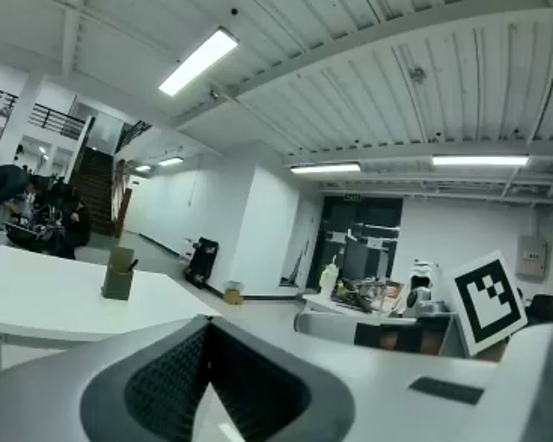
Find the depth of pixel (x=256, y=216). (Unit: metres) Number only.
3.9

which of pixel (x=44, y=284) and pixel (x=261, y=142) does the camera see from farther away
pixel (x=261, y=142)

What's the depth of pixel (x=32, y=163) in this frame, in metres? Number only.
2.8

